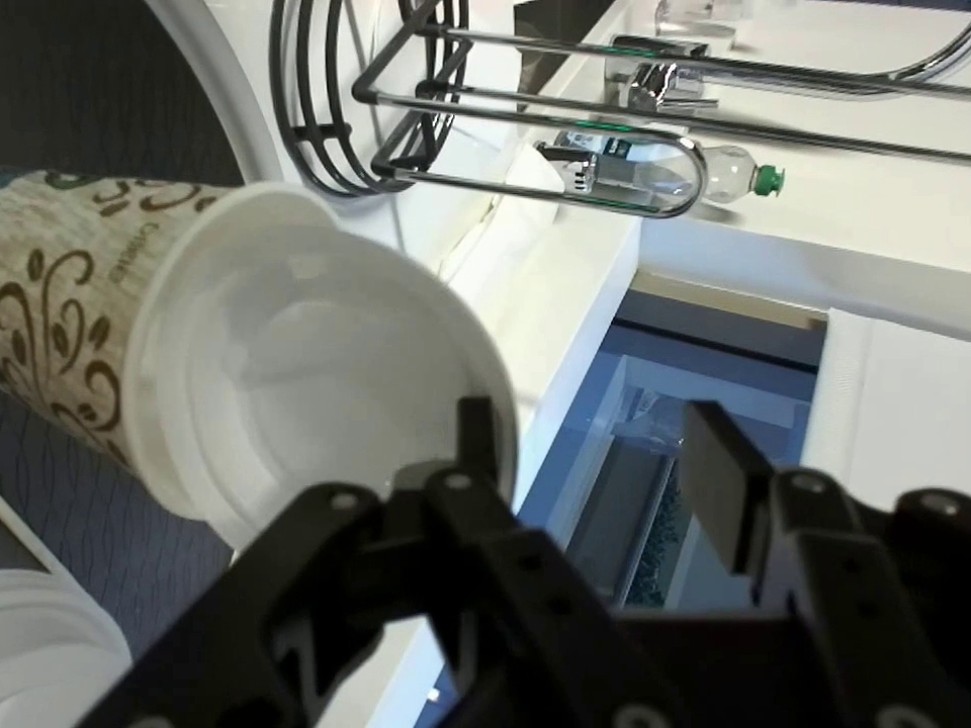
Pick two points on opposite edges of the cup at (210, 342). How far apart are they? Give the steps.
Physical size ≈ 8.1 cm
Edge pixels: (128, 466), (311, 194)
Size in pixels = √((311 - 128)² + (466 - 194)²) = 328 px
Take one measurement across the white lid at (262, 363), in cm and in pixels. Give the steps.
Physical size ≈ 8.0 cm
Edge pixels: (124, 388), (480, 324)
Size in pixels = √((480 - 124)² + (388 - 324)²) = 362 px
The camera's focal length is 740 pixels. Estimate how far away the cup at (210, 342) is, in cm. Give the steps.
Distance = focal length · physical size / size in pixels = 740 · 8.1 / 328 = 18.3 cm
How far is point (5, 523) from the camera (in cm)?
27.6
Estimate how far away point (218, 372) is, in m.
0.180
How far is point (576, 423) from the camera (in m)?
0.803
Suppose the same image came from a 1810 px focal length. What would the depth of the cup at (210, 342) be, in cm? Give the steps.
Distance = focal length · physical size / size in pixels = 1810 · 8.1 / 328 = 44.7 cm
